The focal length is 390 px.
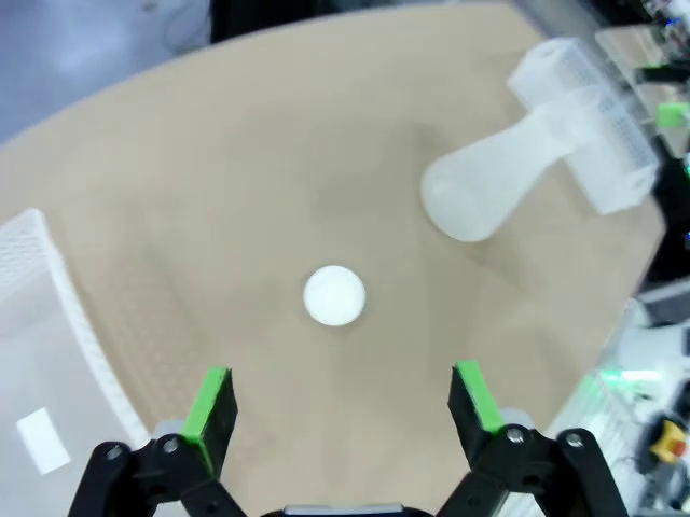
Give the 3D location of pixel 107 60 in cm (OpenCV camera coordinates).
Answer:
(-98.2, -85.2, 125.6)

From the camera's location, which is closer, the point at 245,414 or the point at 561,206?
the point at 245,414

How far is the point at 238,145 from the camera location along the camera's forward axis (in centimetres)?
36.7

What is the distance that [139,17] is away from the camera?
4.471 ft

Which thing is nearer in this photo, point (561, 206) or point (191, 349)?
point (191, 349)

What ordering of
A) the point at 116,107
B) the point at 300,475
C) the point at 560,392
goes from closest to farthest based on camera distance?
the point at 300,475 < the point at 116,107 < the point at 560,392

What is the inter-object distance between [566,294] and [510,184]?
204 millimetres

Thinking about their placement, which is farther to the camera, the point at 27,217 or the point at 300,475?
the point at 300,475

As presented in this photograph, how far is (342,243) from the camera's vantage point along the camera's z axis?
37.3 cm

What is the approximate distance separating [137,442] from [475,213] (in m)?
0.41

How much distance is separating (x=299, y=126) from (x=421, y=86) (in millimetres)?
193

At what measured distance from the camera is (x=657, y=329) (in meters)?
0.61

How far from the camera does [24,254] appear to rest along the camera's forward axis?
0.24m

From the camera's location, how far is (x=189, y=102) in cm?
36.4

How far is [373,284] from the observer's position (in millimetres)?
371

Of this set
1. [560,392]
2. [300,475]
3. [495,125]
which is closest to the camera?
[300,475]

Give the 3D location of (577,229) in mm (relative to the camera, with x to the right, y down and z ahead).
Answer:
(346, -52, 504)

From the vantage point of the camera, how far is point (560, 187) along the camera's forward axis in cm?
51.6

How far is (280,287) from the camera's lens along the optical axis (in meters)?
0.34

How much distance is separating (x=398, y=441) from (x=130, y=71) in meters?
1.61

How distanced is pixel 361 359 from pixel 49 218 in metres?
0.32

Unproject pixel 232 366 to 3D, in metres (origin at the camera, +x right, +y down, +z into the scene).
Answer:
(-0.092, 0.085, 0.308)

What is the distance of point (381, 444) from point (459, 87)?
1.547 feet
